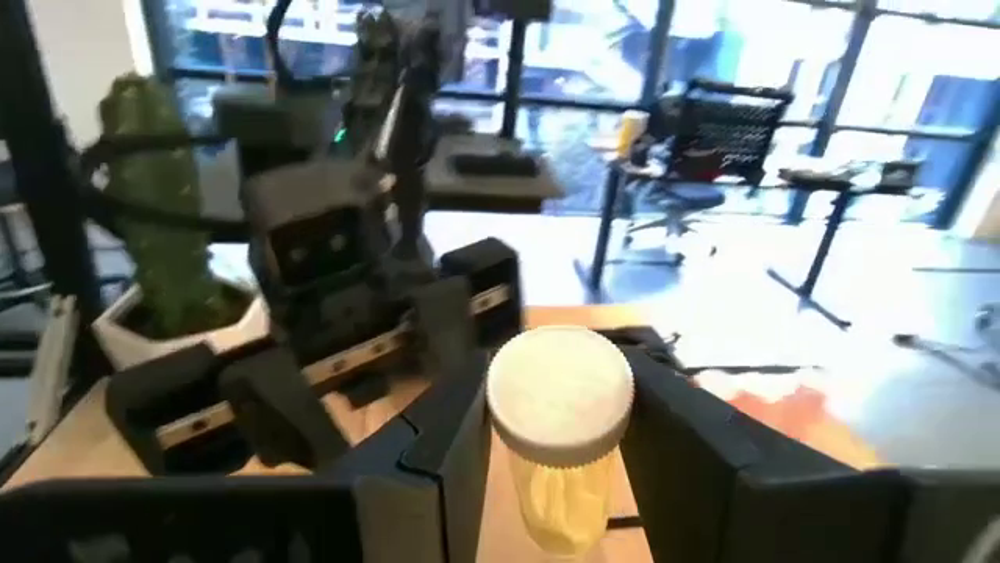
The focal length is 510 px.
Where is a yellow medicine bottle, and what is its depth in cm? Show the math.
Position in the image: (560, 390)
Edge pixels: (494, 426), (612, 450)
Size in the image = sqrt((612 - 494)**2 + (450 - 426)**2) = 120 px
Actual size ~ 2.0 cm
Depth = focal length * actual size / size in the image = 510 * 2.0 / 120 = 8.5 cm
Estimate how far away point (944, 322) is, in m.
2.936
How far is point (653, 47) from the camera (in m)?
3.589
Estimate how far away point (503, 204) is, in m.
1.013
